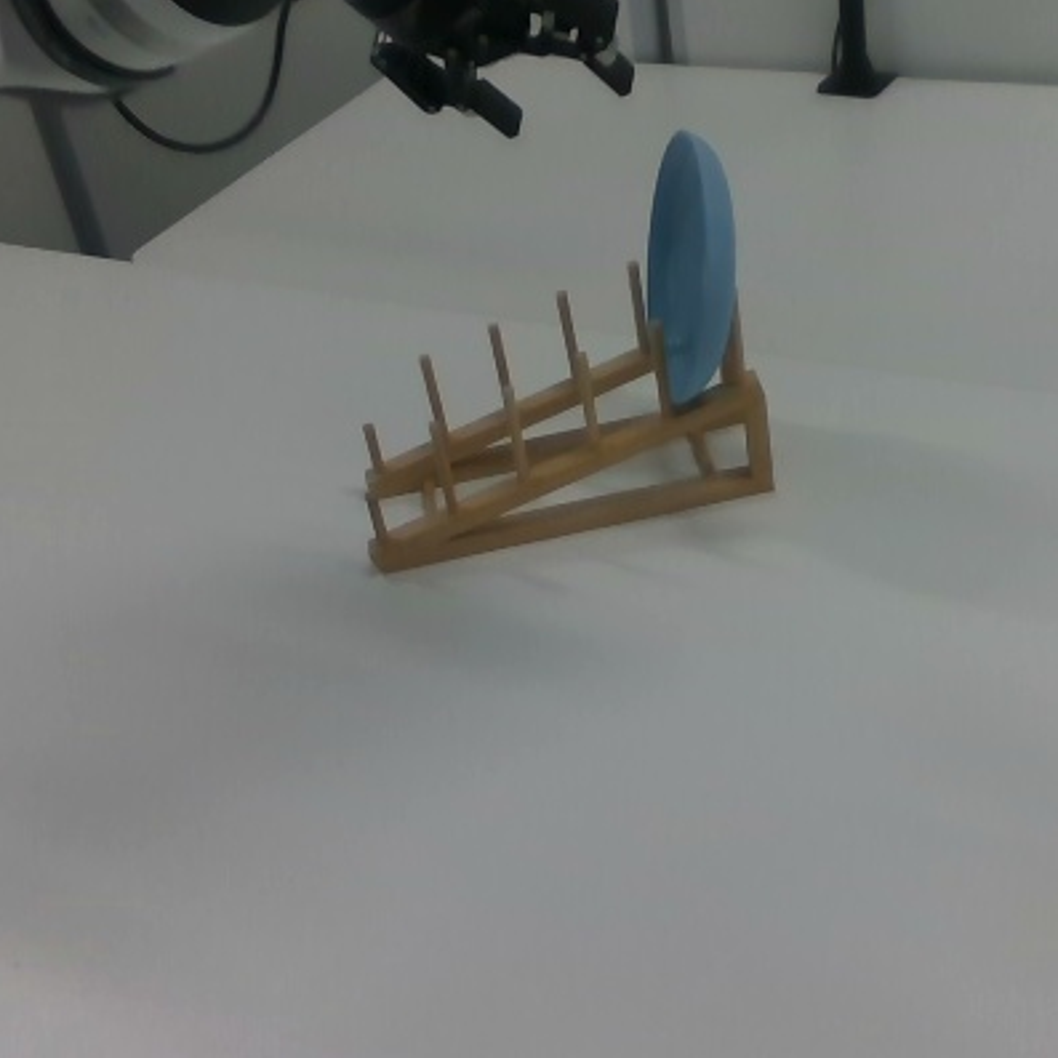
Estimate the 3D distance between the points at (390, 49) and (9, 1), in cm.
23.8
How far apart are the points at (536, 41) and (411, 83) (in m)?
0.099
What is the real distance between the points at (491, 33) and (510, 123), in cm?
10.4
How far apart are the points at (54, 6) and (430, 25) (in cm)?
20.3
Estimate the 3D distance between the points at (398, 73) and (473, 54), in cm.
5.3
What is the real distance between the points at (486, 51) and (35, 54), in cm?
25.8
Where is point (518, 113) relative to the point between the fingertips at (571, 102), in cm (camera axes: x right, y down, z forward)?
-3.4, 0.1, 2.7
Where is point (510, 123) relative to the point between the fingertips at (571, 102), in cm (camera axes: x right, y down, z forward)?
-3.9, 0.9, 1.9
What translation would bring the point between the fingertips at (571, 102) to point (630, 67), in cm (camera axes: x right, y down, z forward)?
3.6, -1.2, -4.2
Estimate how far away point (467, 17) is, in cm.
91.3
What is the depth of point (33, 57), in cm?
79.1
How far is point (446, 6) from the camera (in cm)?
88.0
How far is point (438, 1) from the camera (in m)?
0.876
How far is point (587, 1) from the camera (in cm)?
91.5
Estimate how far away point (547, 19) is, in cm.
92.3
